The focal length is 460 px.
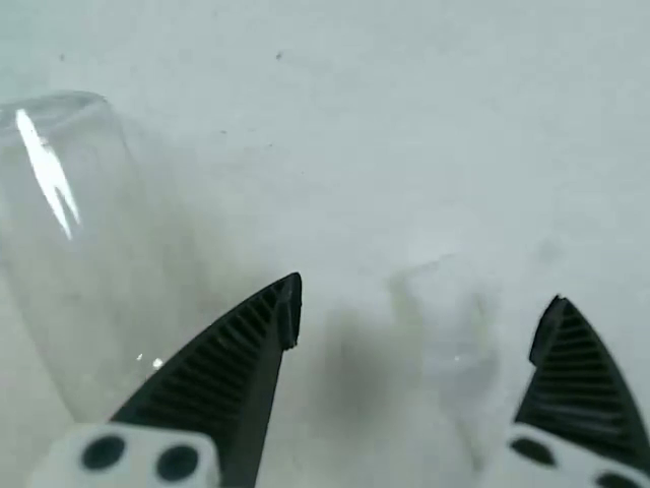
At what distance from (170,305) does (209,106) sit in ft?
0.233

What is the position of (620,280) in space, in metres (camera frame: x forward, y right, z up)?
(0.136, 0.088, -0.012)

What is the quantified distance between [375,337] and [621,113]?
0.097 metres

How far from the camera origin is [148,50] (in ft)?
0.470

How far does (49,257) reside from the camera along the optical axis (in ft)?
0.550

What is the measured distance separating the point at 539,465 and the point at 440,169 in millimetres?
86

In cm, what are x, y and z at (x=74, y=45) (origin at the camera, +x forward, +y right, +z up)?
(14.7, -7.8, 6.1)

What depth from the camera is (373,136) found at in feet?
0.454

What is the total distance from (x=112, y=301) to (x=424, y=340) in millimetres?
111

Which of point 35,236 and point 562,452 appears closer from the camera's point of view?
point 562,452

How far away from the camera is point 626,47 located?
122mm

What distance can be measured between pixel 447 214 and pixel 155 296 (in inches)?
4.10

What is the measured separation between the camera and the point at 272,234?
0.498 ft

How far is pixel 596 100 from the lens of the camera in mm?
126

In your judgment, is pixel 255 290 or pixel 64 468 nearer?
pixel 64 468

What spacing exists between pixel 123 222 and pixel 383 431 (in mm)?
117

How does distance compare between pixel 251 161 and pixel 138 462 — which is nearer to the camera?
pixel 138 462

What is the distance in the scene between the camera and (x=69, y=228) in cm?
16.4

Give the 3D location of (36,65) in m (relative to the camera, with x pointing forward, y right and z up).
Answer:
(0.151, -0.092, 0.056)

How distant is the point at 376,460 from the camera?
167mm

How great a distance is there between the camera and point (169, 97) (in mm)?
146
